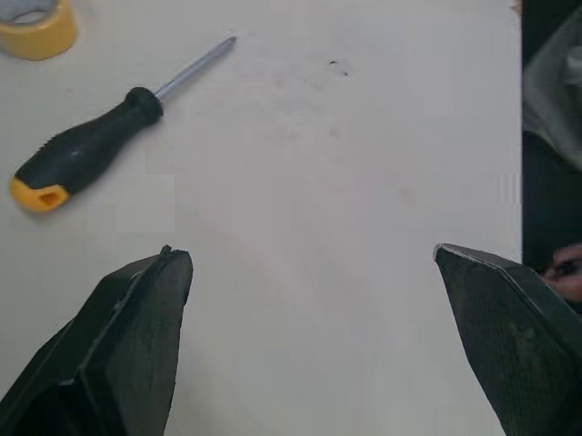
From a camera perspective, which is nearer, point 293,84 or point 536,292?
point 536,292

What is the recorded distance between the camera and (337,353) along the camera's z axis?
15.1cm

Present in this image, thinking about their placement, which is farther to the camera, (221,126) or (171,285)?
(221,126)

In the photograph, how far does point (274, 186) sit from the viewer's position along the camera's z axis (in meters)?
0.19

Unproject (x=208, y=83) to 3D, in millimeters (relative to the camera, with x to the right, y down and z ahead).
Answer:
(-47, -79, 207)

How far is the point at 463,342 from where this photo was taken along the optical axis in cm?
8.7

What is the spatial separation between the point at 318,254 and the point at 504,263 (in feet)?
0.34

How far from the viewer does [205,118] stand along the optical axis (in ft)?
0.65

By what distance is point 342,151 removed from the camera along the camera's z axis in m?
0.20

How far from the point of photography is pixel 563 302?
0.06 m

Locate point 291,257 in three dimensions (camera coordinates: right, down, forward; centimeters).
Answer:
(0.1, 1.8, 17.2)

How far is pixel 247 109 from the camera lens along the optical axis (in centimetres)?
20.4

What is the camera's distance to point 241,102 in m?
0.21

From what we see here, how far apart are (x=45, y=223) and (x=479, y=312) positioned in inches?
7.08

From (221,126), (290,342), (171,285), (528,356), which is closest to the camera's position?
(528,356)
